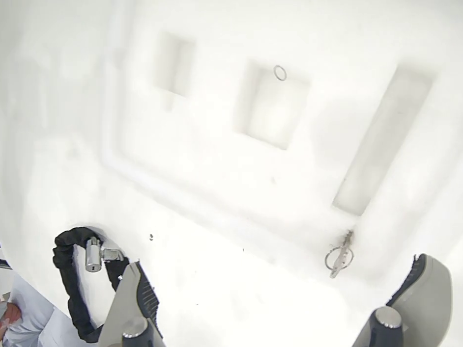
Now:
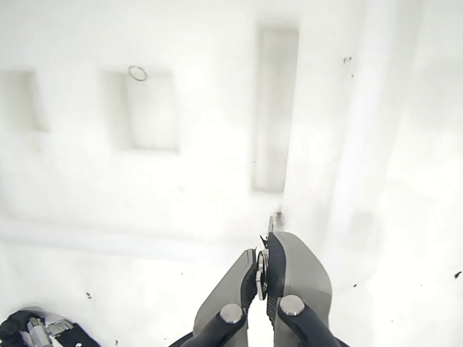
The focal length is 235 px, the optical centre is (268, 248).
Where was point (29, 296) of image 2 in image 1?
[100, 218]
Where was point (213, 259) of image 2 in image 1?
[268, 252]
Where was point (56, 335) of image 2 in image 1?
[106, 260]
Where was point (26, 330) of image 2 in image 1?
[83, 246]
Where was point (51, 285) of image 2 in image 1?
[122, 220]
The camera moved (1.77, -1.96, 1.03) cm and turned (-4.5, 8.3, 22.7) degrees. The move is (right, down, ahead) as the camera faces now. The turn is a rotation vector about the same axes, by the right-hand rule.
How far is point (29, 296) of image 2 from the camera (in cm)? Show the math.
Match in image 1: (100, 218)
Lens distortion: too large to triangulate
Depth ≈ 29.5 cm
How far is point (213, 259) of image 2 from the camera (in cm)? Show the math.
Match in image 1: (268, 252)
Lens distortion: small
Without the rotation = (268, 252) rotated by (4.5, -8.3, -22.7) degrees = (232, 240)
Disparity in x = 232 - 213 = 19 px
Pixels from centre = 232 - 268 = -36 px
Depth = (focal length × move right - pixels from centre × move ahead) / disparity = (235 × 1.77 - (-36) × 1.03) / 19 = (415.95 - (-37.08)) / 19 = 453.03 / 19 = 23.8 cm
